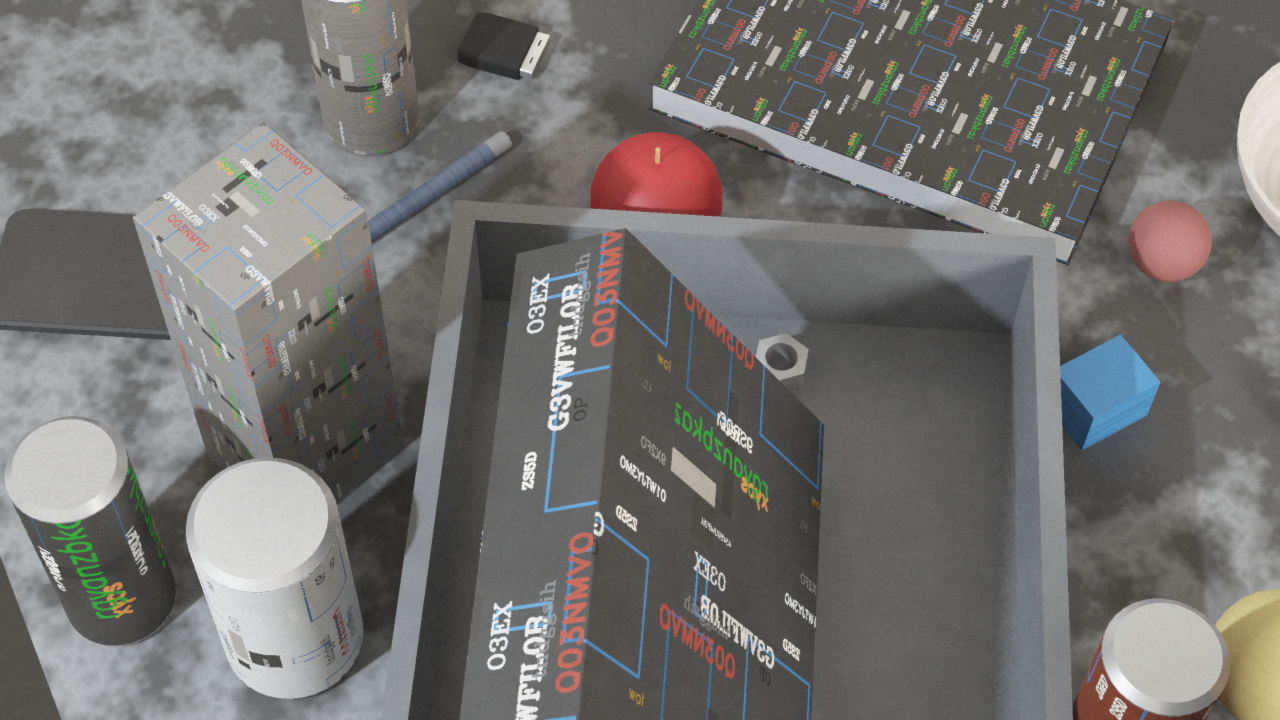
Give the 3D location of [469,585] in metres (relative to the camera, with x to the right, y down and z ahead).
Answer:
(-0.083, 0.110, 1.074)

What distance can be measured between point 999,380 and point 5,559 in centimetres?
50.7

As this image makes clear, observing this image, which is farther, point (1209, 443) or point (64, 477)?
point (1209, 443)

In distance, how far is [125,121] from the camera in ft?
4.024

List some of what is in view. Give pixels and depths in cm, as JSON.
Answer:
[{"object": "nut", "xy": [788, 352], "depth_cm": 114.0}]

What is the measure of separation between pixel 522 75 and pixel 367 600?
33.0cm

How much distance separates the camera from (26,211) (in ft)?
3.882

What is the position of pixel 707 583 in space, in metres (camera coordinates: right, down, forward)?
(0.029, 0.095, 0.937)

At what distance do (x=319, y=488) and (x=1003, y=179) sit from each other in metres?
0.426

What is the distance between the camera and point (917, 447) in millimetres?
1118

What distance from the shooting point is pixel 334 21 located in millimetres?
1117

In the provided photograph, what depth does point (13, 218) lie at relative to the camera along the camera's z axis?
1181 millimetres

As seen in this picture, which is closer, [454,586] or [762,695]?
[762,695]

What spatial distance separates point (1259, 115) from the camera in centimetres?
119.8

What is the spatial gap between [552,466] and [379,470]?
0.243m

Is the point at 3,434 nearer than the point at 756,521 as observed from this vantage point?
No

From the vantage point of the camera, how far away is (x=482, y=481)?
1.105 m

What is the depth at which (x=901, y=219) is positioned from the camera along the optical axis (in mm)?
1197
